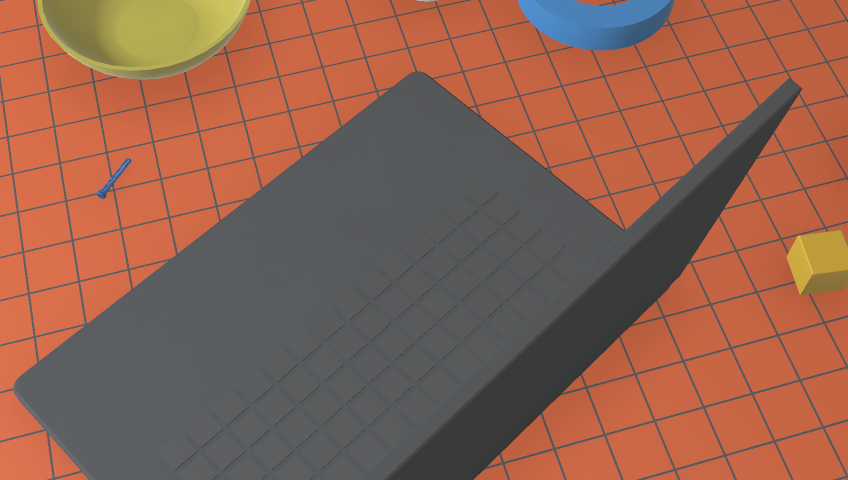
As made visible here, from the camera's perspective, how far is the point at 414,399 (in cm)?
68.0

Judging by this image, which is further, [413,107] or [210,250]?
[413,107]

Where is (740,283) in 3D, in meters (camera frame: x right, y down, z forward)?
(0.197, 0.027, 0.735)

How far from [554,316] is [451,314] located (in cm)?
23.2

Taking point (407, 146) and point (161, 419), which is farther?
point (407, 146)

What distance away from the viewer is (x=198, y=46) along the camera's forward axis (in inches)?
32.47

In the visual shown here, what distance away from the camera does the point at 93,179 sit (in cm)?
77.3

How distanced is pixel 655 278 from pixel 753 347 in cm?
11.3

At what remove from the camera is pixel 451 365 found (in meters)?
0.691

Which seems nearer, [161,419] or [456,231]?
[161,419]

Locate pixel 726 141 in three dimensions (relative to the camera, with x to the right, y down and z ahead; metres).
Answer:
(0.135, -0.044, 0.526)

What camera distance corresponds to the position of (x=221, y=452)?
2.176 feet

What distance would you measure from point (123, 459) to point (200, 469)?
4.4 centimetres

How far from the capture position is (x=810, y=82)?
2.678ft

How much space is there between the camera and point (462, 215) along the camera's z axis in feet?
2.442

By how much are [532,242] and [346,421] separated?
0.537 ft

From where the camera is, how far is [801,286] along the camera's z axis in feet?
2.381
